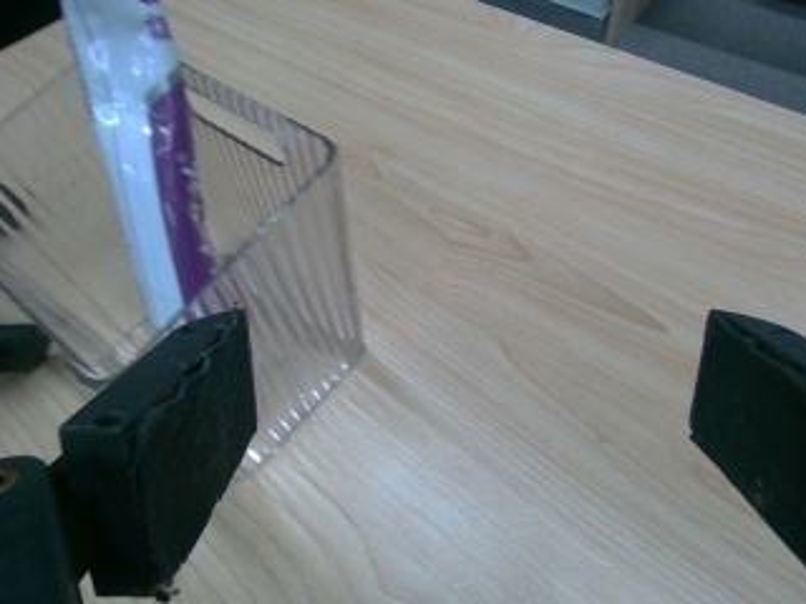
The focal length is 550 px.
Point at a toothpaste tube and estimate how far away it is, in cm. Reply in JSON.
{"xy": [119, 28], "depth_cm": 17.0}
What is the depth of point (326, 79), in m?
0.36
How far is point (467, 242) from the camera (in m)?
0.28
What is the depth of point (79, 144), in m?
0.20
